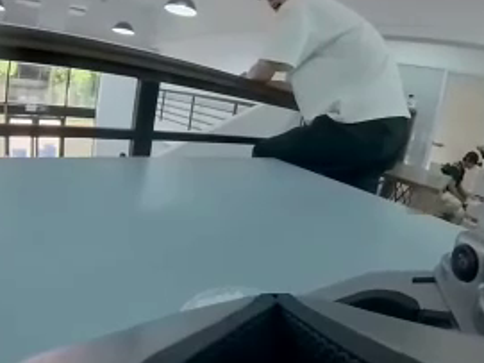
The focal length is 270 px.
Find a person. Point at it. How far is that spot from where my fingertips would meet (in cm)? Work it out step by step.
Where the fingertips would meet: pixel (293, 285), depth ≈ 11.0 cm
Person: pixel (325, 68), depth ≈ 96.2 cm
Ahead = object depth - fingertip depth = 96.2 - 11.0 = 85.2 cm
Right of the fingertips ≈ 18.2 cm
Down from the fingertips ≈ -39.5 cm
Straight-line distance = √(ahead² + right² + down²) = √(85.2² + 18.2² + (-39.5)²) = 95.7 cm
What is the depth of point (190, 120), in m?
5.454
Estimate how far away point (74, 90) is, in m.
5.377
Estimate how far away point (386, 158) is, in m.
0.966
